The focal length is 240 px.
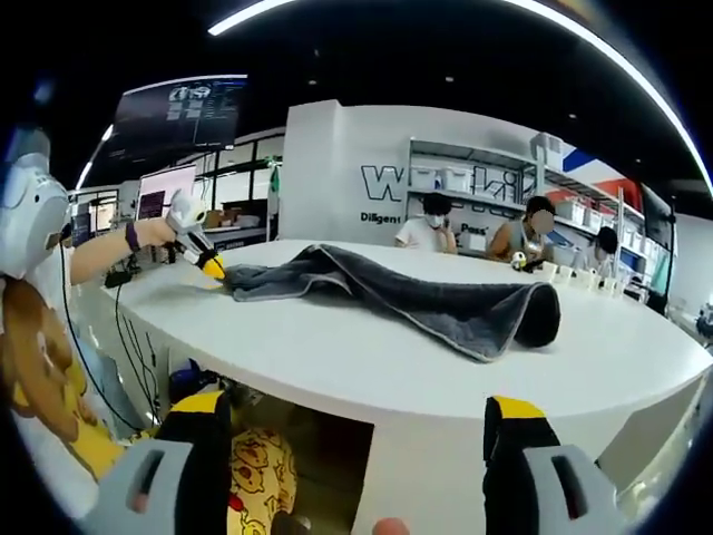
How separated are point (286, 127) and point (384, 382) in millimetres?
3740

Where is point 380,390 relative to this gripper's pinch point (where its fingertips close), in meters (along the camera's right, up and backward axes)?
(0.012, -0.050, -0.090)

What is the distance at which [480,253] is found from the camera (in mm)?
2290

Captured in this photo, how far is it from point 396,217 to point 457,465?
2.907m

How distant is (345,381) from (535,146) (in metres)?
3.503

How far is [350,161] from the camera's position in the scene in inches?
111.37

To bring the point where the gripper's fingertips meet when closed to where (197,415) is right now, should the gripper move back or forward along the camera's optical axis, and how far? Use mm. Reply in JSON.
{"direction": "back", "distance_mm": 57}

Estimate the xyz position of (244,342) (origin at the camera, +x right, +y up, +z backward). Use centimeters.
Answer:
(-14.9, -7.6, -27.8)

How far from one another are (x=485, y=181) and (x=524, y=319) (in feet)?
9.764

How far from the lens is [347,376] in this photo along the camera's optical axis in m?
0.238

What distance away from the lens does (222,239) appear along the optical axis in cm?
223.2

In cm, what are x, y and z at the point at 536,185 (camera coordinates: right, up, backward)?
(221.5, 123.7, -208.5)

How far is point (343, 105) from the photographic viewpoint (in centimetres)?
265.1

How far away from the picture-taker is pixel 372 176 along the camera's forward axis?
2818 millimetres

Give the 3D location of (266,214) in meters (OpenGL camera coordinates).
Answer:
(-1.198, 0.938, -2.850)

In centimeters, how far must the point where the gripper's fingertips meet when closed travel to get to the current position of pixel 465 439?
14.3

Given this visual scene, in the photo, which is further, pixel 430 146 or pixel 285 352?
pixel 430 146

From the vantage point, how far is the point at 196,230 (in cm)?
40.4

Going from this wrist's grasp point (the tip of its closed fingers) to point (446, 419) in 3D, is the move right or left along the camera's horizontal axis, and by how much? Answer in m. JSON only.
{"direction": "right", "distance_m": 0.070}

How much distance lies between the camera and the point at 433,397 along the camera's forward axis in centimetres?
20.7

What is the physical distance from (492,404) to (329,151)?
3339mm

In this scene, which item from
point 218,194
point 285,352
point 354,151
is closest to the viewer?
point 285,352

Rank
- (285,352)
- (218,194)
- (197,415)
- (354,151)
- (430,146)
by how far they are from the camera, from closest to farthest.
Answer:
(197,415) → (285,352) → (430,146) → (354,151) → (218,194)

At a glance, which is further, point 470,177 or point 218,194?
point 218,194

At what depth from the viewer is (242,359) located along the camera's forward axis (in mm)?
242

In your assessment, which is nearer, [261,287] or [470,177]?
[261,287]

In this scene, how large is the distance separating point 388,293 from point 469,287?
0.136 metres
